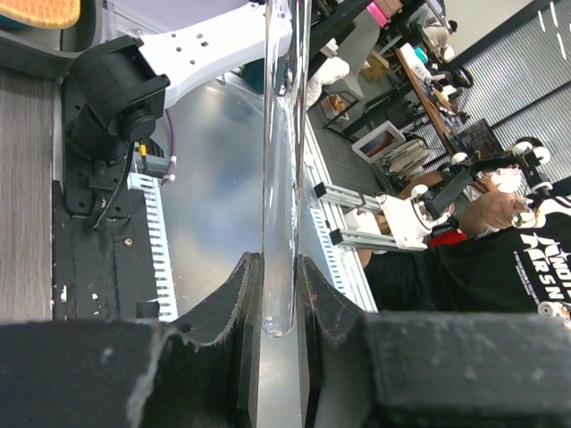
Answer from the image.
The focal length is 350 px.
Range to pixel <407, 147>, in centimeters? Roughly 391.1cm.
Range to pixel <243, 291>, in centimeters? Roughly 9.7cm.
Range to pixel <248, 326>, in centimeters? Roughly 8.0cm.
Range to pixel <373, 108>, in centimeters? Roughly 358.4cm.
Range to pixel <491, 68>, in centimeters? Roughly 368.7cm.
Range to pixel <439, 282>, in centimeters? Roughly 110.1cm.
